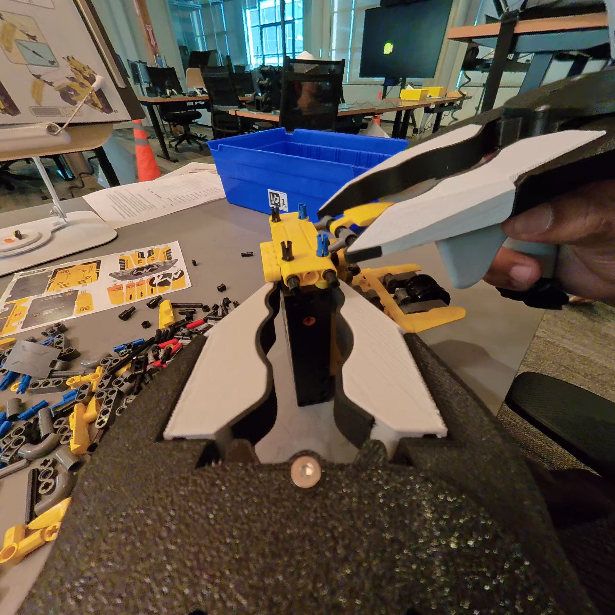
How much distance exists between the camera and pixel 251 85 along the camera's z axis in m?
3.52

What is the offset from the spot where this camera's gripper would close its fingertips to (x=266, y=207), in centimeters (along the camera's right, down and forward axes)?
(-7.2, -16.2, 30.1)

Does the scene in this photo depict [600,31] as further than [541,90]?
Yes

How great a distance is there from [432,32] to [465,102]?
3.894ft

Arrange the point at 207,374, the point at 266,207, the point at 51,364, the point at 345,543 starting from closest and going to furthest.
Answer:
the point at 345,543 → the point at 207,374 → the point at 51,364 → the point at 266,207

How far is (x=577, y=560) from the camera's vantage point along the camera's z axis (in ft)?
0.59

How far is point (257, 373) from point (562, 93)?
7.50 inches

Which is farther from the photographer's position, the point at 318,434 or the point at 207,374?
the point at 318,434

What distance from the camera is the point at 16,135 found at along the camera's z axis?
265 mm

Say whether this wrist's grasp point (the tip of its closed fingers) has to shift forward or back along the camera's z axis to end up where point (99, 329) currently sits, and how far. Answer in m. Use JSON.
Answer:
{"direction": "forward", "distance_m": 0.100}

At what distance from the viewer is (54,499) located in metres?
0.14

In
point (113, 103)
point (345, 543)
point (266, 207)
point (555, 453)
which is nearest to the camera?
point (345, 543)

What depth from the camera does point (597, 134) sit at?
0.313 feet

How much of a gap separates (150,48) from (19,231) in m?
6.98

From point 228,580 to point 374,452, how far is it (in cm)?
3.4

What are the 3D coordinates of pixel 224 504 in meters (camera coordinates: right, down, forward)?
(-0.015, 0.036, 0.047)

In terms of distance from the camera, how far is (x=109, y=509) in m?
0.05

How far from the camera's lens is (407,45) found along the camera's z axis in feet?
14.26

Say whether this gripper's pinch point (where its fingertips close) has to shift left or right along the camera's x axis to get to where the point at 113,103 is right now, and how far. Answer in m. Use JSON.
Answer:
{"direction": "left", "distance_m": 0.245}

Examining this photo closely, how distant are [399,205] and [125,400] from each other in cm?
22.0

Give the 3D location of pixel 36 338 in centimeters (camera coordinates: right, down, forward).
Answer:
(-25.5, 2.9, 24.3)

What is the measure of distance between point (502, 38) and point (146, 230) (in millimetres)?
1492

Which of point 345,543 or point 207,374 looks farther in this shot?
point 207,374

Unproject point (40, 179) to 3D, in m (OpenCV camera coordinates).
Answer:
(-2.993, -1.440, 2.897)

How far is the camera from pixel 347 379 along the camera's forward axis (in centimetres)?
7.7

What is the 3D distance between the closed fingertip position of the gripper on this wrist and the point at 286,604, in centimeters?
12.9

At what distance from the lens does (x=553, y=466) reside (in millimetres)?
812
